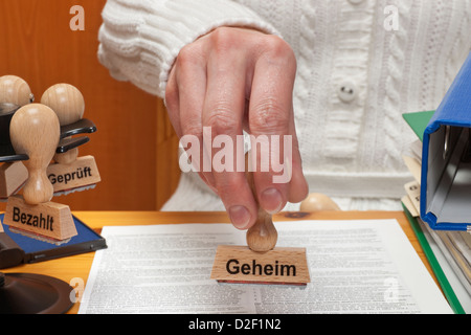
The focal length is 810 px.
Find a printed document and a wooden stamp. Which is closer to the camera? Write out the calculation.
Printed document: at (330, 254), depth: about 54.2 cm
Wooden stamp: at (261, 257), depth: about 49.0 cm
Comparison: 49.0 < 54.2
Answer: wooden stamp
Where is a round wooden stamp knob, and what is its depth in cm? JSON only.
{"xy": [37, 146], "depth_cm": 42.9}
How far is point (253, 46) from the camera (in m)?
0.485
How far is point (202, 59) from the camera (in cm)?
49.6
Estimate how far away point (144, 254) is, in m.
0.538
